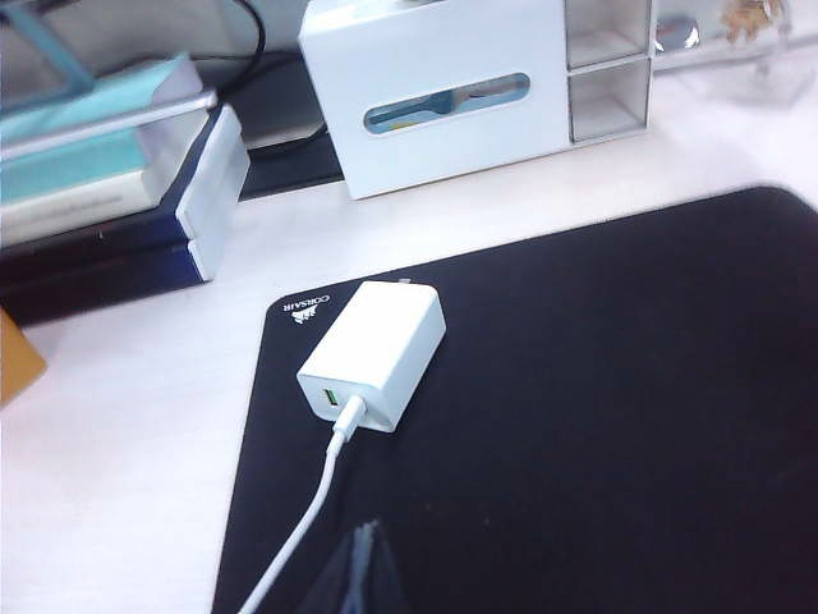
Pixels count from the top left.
Please find the distance between the white charger @ (373, 354) and the gripper's fingertips. Use cm.
That's about 16.6 centimeters.
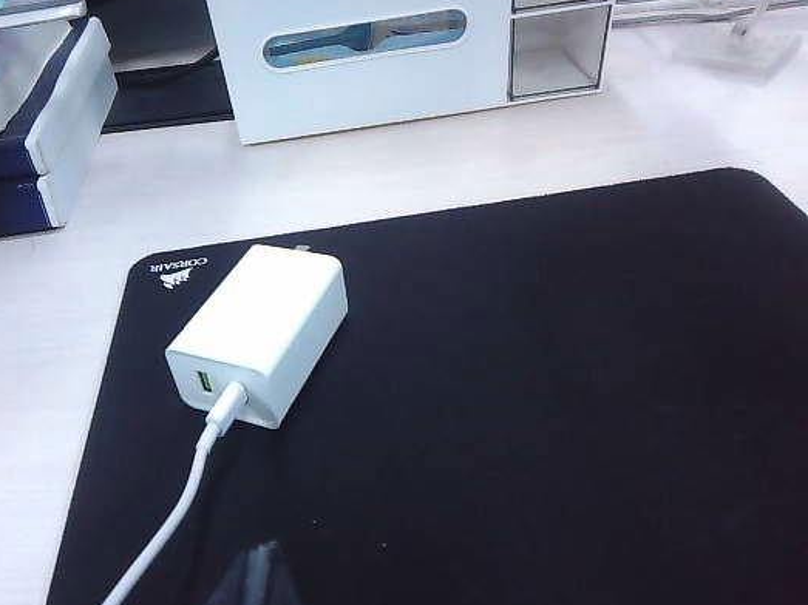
Please find the distance between the white box @ (351, 20) and the gripper's fingertips. Use cm.
That's about 36.4 centimeters.
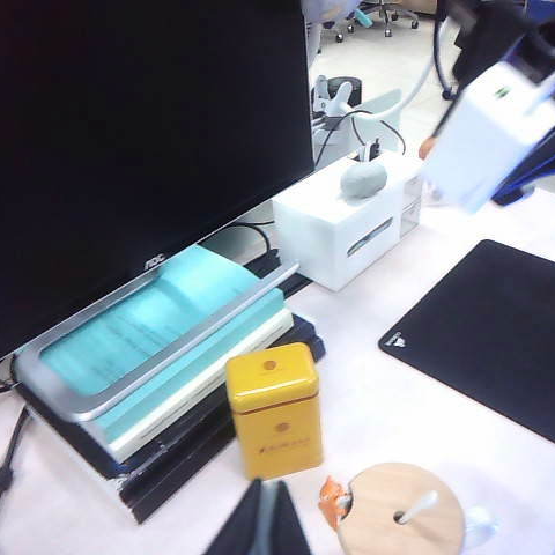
Please find the distance between the yellow tin @ (276, 412) and the gripper's fingertips. Use cm.
That's about 40.6 centimeters.
